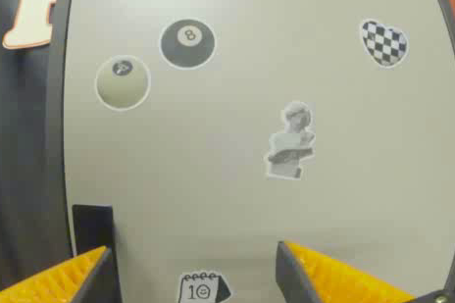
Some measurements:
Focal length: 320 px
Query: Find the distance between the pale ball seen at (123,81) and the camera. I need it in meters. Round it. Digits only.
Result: 0.23
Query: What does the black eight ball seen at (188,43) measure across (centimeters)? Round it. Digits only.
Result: 4
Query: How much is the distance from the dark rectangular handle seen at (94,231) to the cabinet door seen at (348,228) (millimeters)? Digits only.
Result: 186
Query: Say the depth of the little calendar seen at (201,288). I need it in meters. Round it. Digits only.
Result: 0.21
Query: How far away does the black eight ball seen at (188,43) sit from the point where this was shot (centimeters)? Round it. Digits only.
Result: 23
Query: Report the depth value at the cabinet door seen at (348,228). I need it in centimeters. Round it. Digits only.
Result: 21
